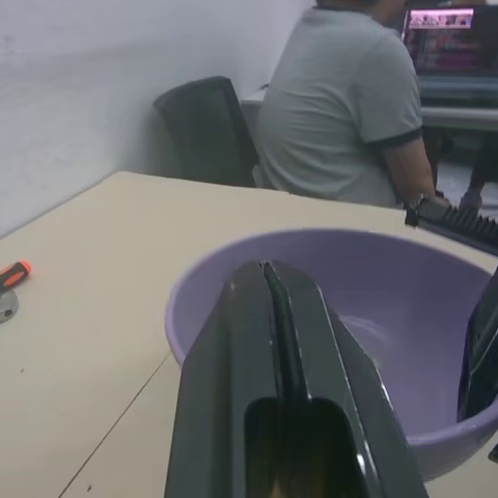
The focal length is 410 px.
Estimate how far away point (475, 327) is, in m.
0.13
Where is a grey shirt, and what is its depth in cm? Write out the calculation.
Position in the image: (339, 103)
Edges: (267, 91), (421, 122)
Span in the image = √((421 − 267)² + (122 − 91)²) = 157 px
Actual span ≈ 34.4 cm
Depth = focal length × actual span ÷ span in the image = 410 × 34.4 ÷ 157 = 89.8 cm
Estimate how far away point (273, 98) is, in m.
0.93
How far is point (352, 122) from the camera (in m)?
0.86
